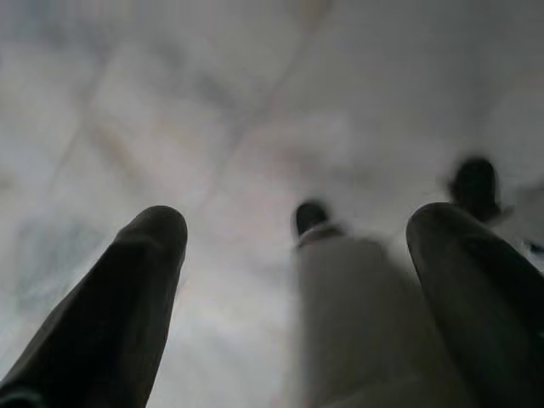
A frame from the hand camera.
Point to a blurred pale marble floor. (170, 110)
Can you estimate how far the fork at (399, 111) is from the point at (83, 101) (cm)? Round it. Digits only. Fork not visible.
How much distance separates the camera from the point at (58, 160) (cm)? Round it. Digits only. 63
